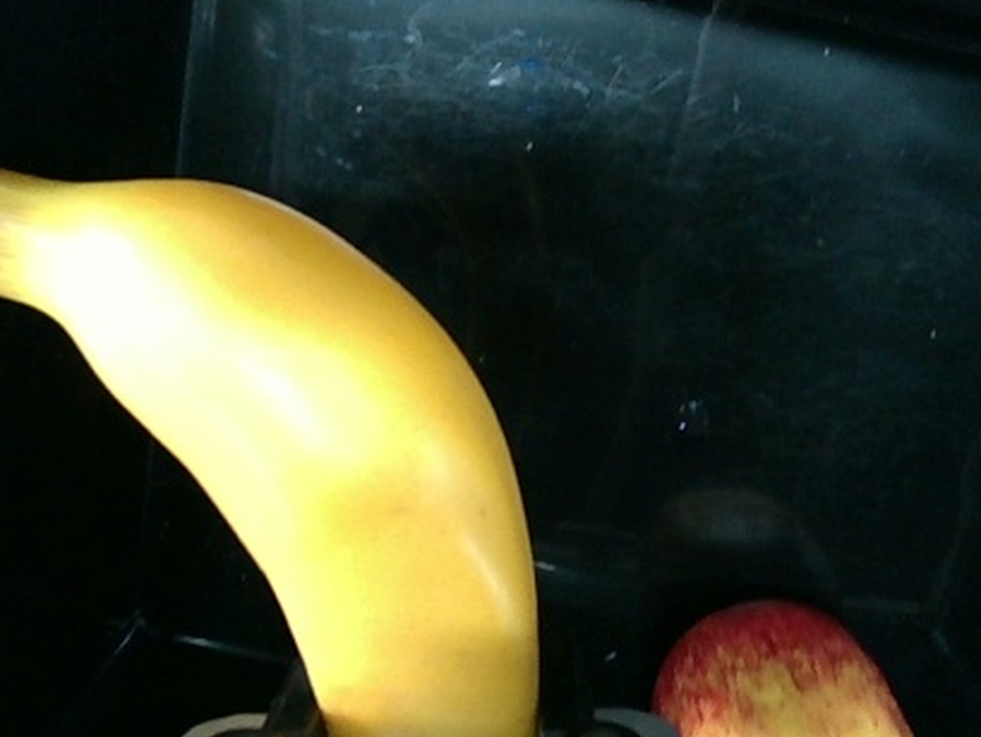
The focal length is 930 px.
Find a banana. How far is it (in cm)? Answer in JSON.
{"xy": [291, 373], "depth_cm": 11.4}
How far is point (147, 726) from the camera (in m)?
0.258
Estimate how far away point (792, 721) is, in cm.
22.3
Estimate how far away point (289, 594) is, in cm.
12.3
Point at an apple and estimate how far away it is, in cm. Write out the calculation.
Pixel: (766, 670)
Endpoints: (662, 666), (911, 730)
Apparent span = √((911 - 662)² + (730 - 666)²) = 257 px
Physical span ≈ 6.3 cm
Depth = focal length × physical span / apparent span = 930 × 6.3 / 257 = 22.8 cm
